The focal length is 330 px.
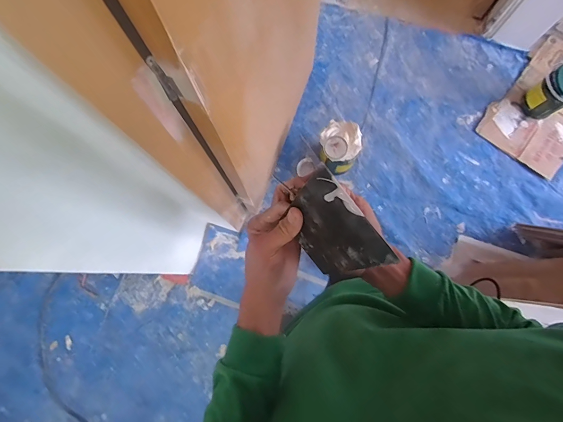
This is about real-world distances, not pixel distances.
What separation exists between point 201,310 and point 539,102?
6.087 feet

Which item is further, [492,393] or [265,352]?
[265,352]

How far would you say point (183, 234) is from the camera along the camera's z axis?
117.1 centimetres

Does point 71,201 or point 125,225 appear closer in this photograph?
point 71,201

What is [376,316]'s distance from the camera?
442mm

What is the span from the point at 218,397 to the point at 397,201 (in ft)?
4.444

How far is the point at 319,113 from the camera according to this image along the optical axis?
1627 millimetres

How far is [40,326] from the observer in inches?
55.52

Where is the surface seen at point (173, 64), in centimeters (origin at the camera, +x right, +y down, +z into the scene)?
(-14.6, -19.8, 44.5)

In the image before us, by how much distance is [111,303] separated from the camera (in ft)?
4.702

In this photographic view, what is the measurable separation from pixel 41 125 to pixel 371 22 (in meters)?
1.718

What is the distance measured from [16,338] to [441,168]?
2.060 m

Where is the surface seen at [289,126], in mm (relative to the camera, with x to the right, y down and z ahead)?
(40, -409, 1589)

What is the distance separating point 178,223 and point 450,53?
5.301 ft

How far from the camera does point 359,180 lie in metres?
1.559

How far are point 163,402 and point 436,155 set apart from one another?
5.381ft

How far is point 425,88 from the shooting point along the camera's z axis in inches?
65.72

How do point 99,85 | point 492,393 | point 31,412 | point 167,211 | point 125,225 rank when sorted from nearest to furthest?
point 492,393
point 99,85
point 125,225
point 167,211
point 31,412

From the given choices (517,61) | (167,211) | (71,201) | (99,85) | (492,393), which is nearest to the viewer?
(492,393)

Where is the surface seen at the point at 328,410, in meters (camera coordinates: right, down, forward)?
(0.040, 0.172, 0.284)

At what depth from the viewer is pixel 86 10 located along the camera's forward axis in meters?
0.323

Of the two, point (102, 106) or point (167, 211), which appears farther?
point (167, 211)

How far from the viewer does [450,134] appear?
1.619 metres
